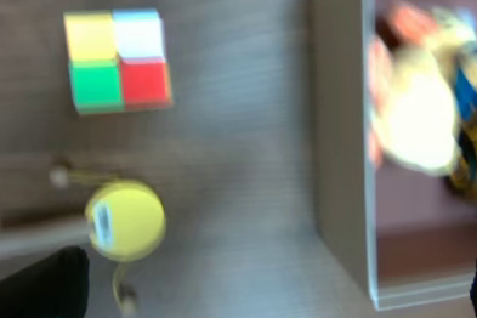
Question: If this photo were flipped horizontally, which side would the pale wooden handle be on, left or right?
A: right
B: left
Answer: A: right

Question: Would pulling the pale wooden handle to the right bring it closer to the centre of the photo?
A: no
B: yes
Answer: B: yes

